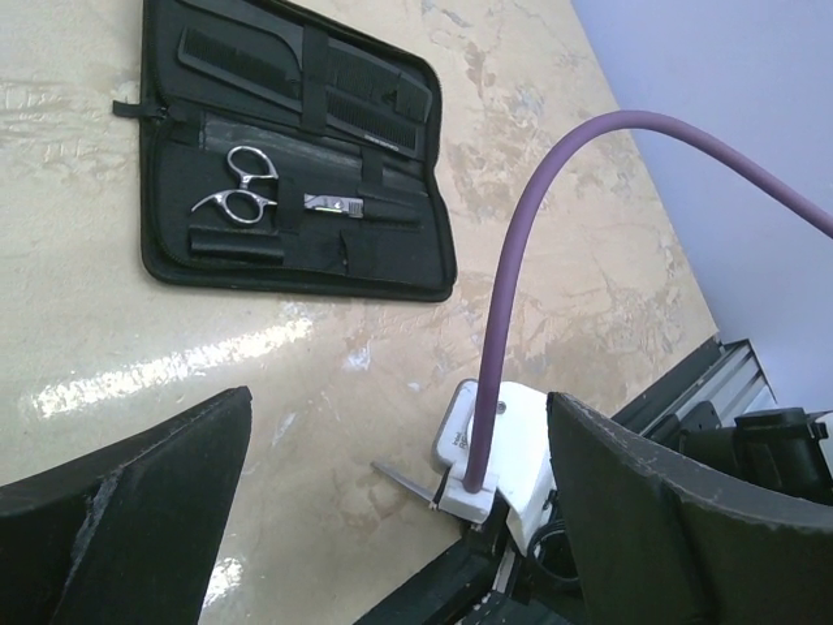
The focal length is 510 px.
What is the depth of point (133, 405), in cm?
25.5
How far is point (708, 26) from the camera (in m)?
0.657
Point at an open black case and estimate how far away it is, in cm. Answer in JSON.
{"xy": [326, 267], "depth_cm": 33.3}
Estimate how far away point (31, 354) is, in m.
0.236
